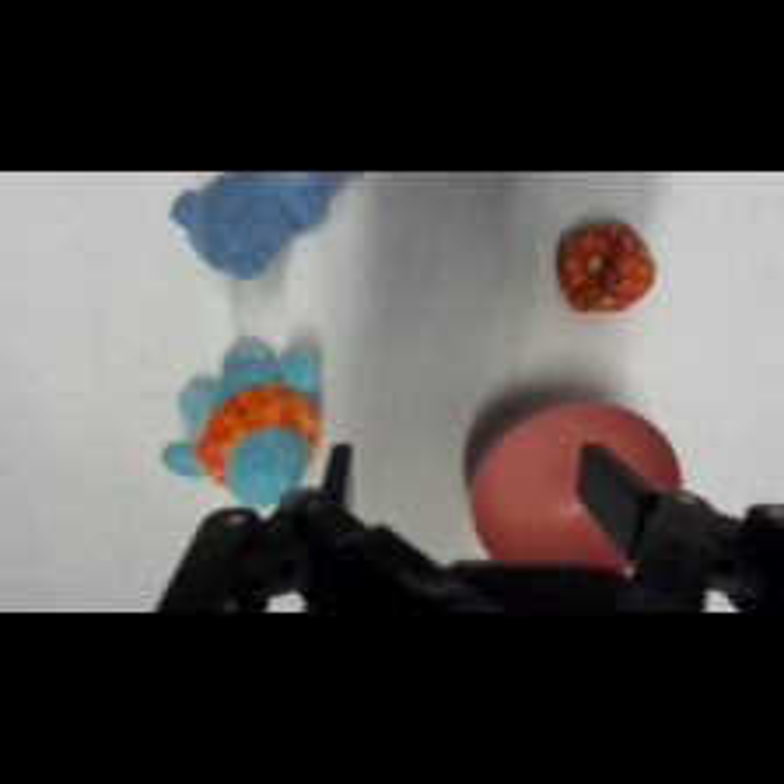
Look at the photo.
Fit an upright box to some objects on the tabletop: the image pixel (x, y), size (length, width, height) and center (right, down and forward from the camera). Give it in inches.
- blue orange turtle plush: [257, 425], [5.2, 4.5, 3.7], [-5.1, 0.9, 14.0] in

